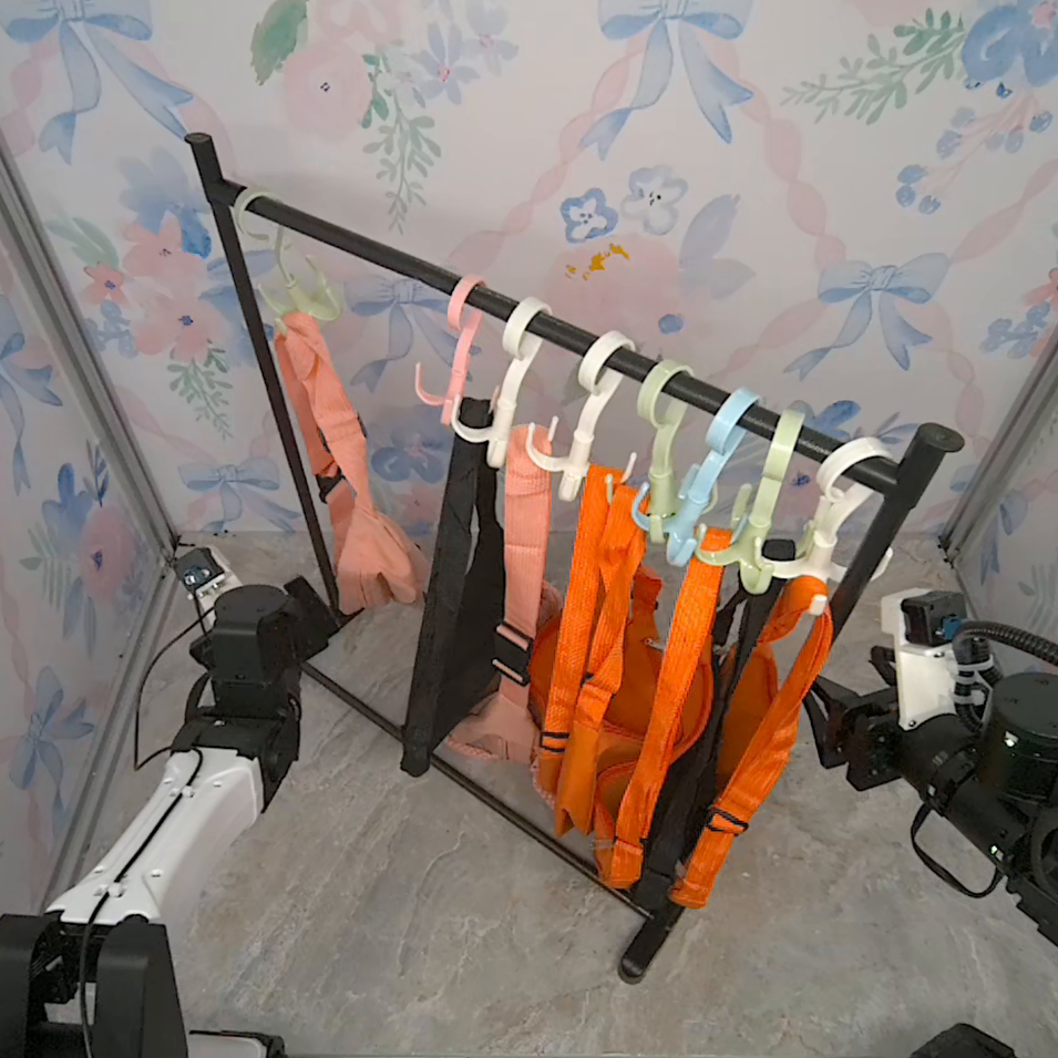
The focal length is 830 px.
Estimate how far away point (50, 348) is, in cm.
98.2
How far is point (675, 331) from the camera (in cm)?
102.3
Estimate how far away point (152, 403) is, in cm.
109.5
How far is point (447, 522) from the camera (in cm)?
70.1
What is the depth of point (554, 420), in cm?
64.4
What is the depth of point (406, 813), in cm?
96.1
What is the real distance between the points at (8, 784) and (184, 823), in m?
0.495
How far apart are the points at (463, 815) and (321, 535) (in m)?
0.383
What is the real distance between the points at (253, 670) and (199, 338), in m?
0.567
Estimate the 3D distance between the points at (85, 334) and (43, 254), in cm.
10.8
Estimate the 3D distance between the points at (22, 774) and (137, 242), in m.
0.609
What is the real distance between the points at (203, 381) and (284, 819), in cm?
56.7
